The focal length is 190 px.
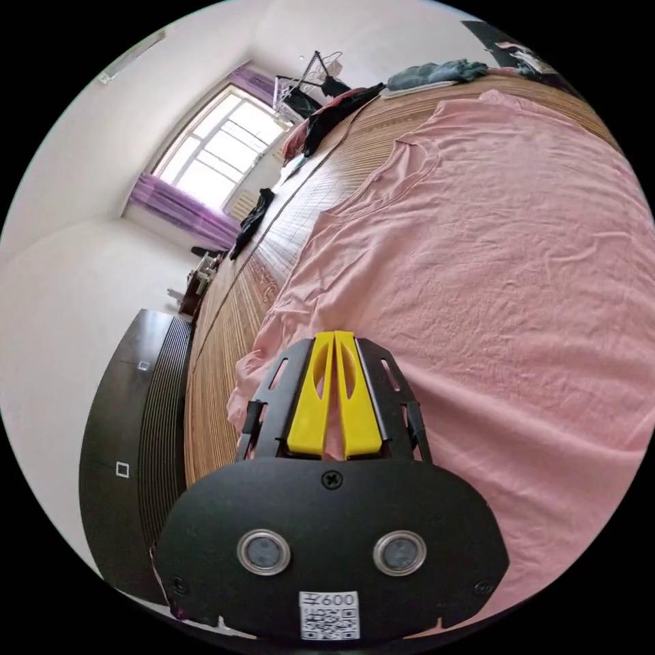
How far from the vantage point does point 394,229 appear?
0.19 metres

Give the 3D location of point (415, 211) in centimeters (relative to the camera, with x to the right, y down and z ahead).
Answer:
(9.5, -14.0, 18.1)

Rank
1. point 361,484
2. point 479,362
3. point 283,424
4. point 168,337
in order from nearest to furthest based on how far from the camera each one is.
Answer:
1. point 361,484
2. point 283,424
3. point 479,362
4. point 168,337

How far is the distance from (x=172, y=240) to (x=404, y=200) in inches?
188.18

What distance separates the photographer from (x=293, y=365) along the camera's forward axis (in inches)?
3.83

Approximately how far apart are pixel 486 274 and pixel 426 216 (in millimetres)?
99

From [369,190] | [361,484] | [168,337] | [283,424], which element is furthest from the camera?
[168,337]

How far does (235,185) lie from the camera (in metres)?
3.01

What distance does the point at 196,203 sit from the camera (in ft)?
9.10

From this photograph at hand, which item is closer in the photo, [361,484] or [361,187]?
[361,484]

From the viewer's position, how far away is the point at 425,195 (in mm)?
179

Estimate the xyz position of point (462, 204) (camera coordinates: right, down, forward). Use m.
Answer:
(0.132, -0.132, 0.142)

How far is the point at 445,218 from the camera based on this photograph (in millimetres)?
152

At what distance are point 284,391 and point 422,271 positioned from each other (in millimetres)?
157

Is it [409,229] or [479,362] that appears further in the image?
[409,229]

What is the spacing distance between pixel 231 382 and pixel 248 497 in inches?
17.53

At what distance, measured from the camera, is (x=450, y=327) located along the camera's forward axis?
0.13 meters

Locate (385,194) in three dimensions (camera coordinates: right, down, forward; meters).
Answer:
(0.077, -0.199, 0.227)

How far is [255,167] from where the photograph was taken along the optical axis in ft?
9.62

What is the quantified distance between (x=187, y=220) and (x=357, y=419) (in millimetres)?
4723

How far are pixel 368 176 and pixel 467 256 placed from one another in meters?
0.28

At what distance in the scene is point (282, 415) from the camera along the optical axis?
7.2 cm
